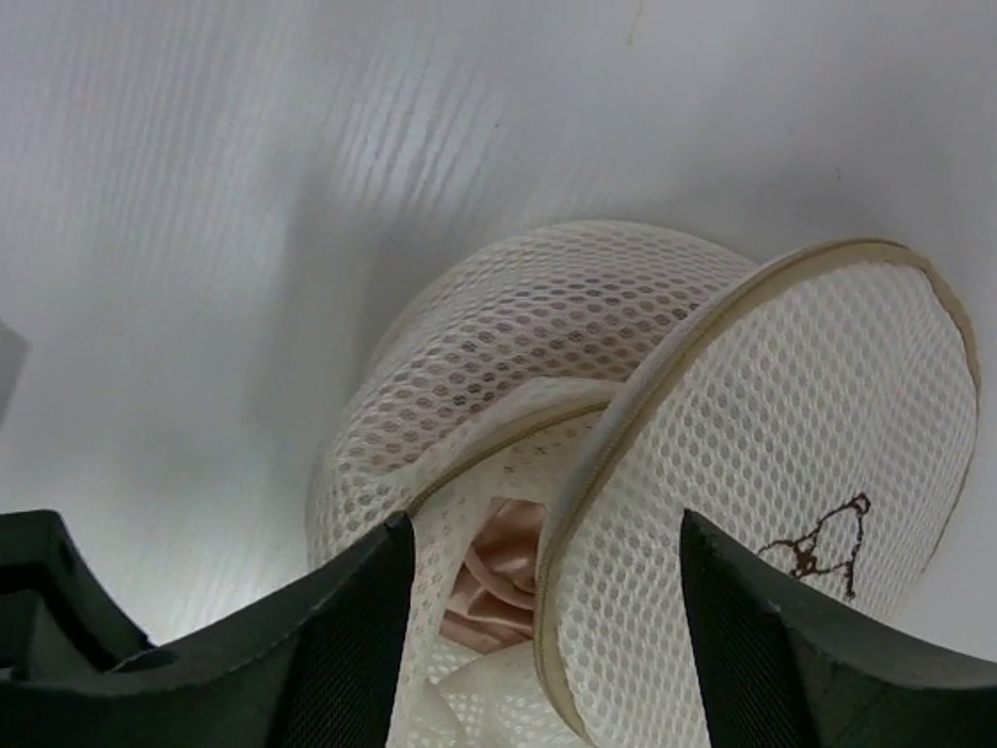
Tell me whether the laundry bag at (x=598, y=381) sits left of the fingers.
no

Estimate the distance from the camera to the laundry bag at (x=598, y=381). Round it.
18 cm

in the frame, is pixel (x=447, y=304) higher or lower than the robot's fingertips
higher

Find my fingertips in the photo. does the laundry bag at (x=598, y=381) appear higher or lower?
higher

